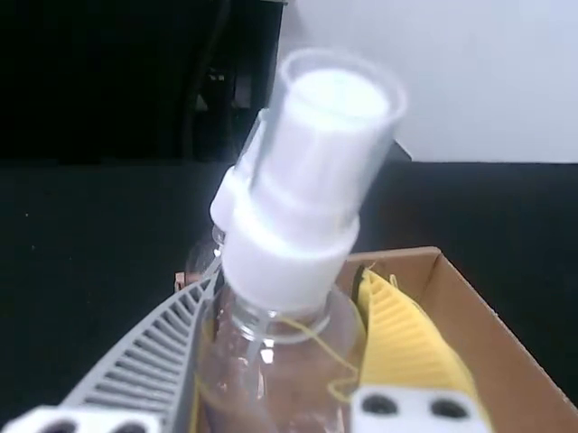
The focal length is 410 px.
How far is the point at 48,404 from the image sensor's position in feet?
0.652

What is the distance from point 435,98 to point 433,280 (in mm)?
906

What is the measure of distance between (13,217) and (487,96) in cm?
90.1

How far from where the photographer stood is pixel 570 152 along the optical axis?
73.1cm

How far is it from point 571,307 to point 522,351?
156mm

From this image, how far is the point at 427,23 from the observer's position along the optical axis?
1.040 m

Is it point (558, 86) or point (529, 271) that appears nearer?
point (529, 271)

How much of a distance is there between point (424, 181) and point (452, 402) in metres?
0.377

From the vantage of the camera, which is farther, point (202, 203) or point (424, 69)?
point (424, 69)

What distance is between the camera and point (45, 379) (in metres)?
0.208

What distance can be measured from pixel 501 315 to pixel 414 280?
3.98 inches

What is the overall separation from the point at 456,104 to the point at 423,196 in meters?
0.672

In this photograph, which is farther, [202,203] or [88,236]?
[202,203]

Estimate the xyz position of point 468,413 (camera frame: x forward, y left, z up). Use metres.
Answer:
(0.073, -0.034, -0.036)

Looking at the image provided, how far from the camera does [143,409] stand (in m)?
0.080

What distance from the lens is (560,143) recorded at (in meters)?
0.746

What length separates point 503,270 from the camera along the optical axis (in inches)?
13.09

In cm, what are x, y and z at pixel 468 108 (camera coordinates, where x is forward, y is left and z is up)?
(93.7, -43.2, 23.2)

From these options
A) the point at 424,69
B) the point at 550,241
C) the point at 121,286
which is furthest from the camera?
the point at 424,69

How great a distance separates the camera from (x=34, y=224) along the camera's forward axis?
29.5 cm

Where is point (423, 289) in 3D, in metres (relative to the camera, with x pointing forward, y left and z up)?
(0.245, -0.086, -0.047)

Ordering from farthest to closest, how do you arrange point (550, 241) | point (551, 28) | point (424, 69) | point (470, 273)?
1. point (424, 69)
2. point (551, 28)
3. point (550, 241)
4. point (470, 273)

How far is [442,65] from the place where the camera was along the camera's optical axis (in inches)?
39.42
